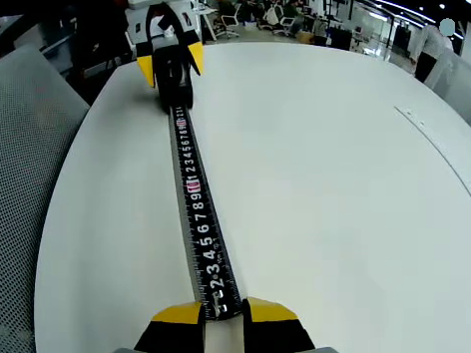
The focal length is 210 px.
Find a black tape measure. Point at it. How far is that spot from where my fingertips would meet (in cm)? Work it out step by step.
Where the fingertips would meet: pixel (224, 299), depth ~ 12.5 cm
Black tape measure: pixel (212, 271), depth ~ 12.6 cm
Forward = object depth - fingertip depth = 12.6 - 12.5 = 0.1 cm
Right of the fingertips ~ -0.8 cm
Down from the fingertips ~ -1.9 cm
Straight-line distance = sqrt(forward**2 + right**2 + down**2) = sqrt(0.1**2 + (-0.8)**2 + (-1.9)**2) = 2.1 cm
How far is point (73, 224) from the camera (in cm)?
17.0
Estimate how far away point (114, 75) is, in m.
0.436
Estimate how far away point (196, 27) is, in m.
0.216
